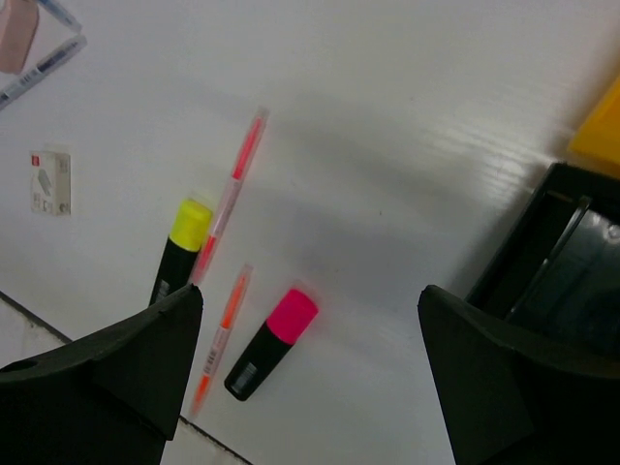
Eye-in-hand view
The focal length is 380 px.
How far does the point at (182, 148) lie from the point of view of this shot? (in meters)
About 0.293 meters.
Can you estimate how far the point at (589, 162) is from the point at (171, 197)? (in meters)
Looks like 0.277 meters.
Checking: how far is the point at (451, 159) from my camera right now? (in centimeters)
Estimated at 23.0 centimeters.
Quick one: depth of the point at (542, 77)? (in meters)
The camera is 0.208 meters from the point at (542, 77).
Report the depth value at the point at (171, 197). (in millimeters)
I'd estimate 304 millimeters.
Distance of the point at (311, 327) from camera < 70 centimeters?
yes
